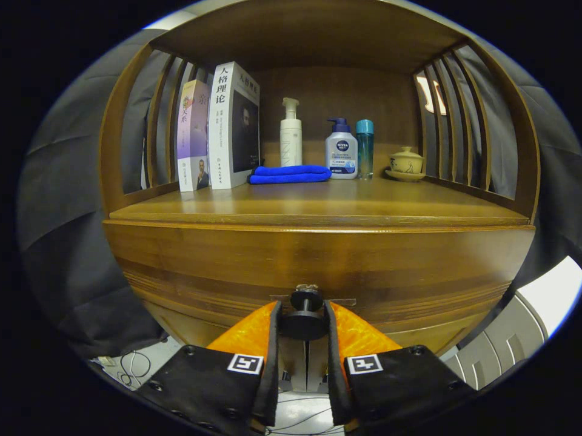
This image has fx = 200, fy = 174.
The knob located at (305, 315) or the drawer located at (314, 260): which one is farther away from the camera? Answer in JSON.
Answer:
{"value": "drawer"}
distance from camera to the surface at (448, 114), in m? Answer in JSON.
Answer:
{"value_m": 0.244}
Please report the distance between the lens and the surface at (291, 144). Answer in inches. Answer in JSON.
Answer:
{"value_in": 14.5}
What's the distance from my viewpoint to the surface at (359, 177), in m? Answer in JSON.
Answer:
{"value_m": 0.383}
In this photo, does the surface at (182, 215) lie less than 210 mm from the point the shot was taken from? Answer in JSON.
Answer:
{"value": true}
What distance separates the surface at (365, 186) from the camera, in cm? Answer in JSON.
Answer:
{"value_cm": 28.0}
